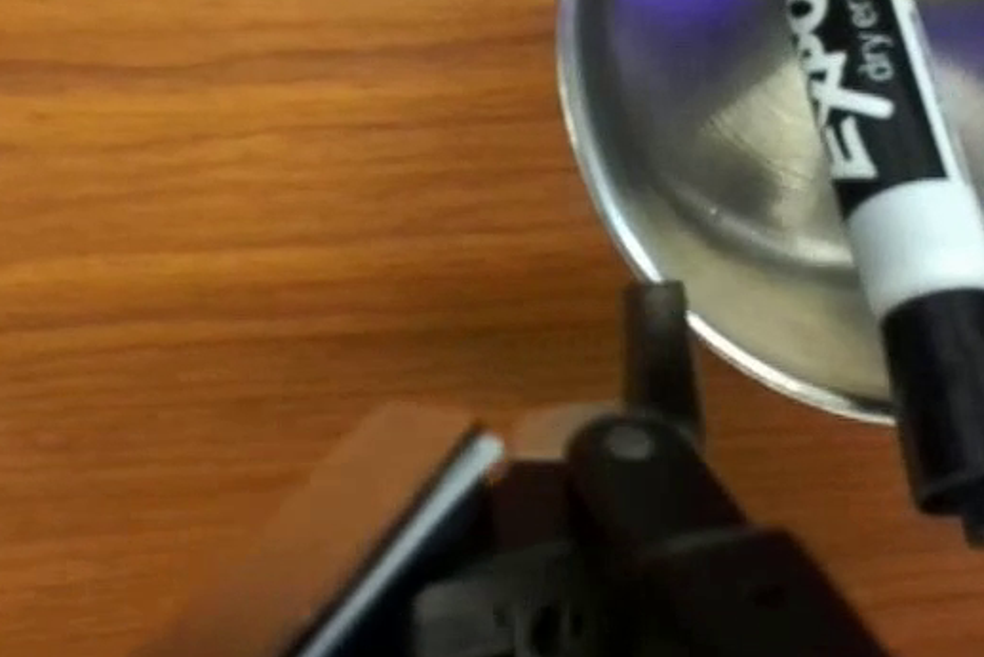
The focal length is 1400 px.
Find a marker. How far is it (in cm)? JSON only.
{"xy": [920, 235], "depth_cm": 17.3}
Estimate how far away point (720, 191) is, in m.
0.231
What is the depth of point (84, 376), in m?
0.243
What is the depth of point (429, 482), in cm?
11.6
